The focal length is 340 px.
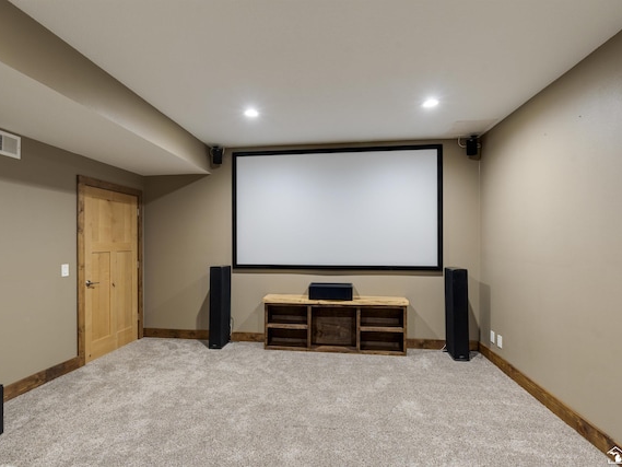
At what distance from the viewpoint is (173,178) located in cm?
481

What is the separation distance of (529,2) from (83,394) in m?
4.31

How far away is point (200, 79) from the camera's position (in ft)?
8.79

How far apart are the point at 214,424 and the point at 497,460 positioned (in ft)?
6.23

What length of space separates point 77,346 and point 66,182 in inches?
69.5

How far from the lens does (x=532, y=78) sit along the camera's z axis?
2.73 meters

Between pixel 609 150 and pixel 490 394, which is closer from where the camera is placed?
pixel 609 150

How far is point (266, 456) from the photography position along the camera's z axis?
212cm

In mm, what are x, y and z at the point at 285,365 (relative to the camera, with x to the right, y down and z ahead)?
(-283, 1467, 3733)

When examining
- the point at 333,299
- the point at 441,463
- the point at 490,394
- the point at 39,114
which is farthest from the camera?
the point at 333,299

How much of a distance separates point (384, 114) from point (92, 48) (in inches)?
100

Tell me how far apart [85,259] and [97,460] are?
238 centimetres

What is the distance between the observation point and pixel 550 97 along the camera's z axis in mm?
2850

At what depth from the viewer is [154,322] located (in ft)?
15.8

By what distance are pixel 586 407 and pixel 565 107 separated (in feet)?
7.19

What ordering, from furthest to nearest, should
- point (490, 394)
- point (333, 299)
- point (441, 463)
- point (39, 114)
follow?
1. point (333, 299)
2. point (490, 394)
3. point (39, 114)
4. point (441, 463)

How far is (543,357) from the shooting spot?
2922 millimetres

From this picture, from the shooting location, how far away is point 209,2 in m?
1.82

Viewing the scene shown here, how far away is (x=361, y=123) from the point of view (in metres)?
3.73

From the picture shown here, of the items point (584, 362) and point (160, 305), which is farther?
point (160, 305)

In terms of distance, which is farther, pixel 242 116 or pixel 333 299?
pixel 333 299

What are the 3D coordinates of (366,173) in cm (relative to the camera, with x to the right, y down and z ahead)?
(73, -79, 447)

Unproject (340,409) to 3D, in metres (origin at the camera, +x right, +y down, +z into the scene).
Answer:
(0.23, 1.42, 2.73)
